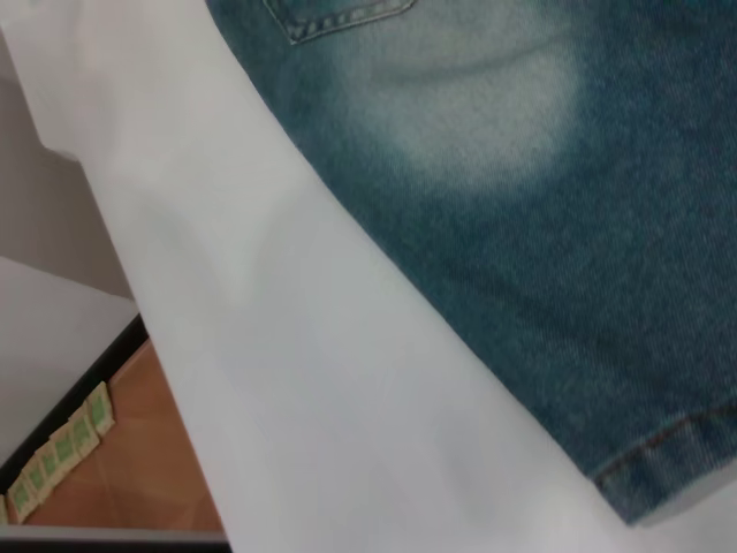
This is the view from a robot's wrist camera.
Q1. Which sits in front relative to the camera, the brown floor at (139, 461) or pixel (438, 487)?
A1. pixel (438, 487)

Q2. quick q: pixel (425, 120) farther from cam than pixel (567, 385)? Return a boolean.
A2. true

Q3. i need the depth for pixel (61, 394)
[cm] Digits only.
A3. 157.5

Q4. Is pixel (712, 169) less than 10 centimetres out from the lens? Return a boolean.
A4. false

